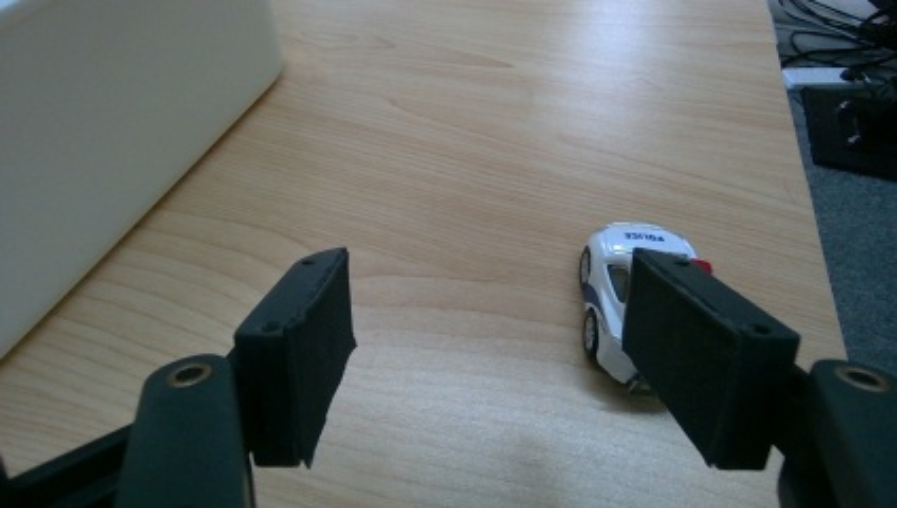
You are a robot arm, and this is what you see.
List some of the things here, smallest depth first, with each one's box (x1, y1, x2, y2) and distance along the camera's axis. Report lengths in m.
1. white box: [0, 0, 281, 356], 0.159 m
2. white toy police car: [580, 222, 709, 392], 0.160 m
3. white box: [783, 68, 865, 91], 1.251 m

